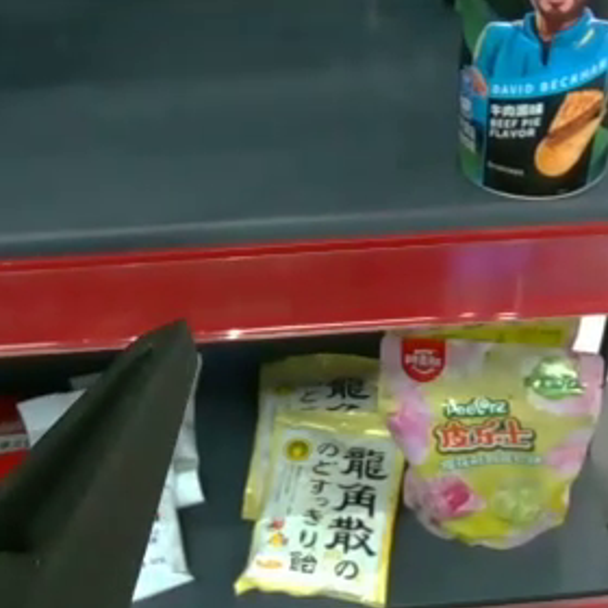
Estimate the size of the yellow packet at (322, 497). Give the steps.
Physical size ≈ 18.0 cm
Edges: (310, 594), (333, 413)
Size in pixels = √((333 - 310)² + (594 - 413)²) = 182 px
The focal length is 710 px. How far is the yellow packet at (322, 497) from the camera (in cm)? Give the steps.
Depth = focal length × physical size / size in pixels = 710 × 18.0 / 182 = 70.2 cm
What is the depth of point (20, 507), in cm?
8.2
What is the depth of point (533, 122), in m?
0.266
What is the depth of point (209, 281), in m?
0.284
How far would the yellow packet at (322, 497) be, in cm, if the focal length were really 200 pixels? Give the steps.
Depth = focal length × physical size / size in pixels = 200 × 18.0 / 182 = 19.8 cm
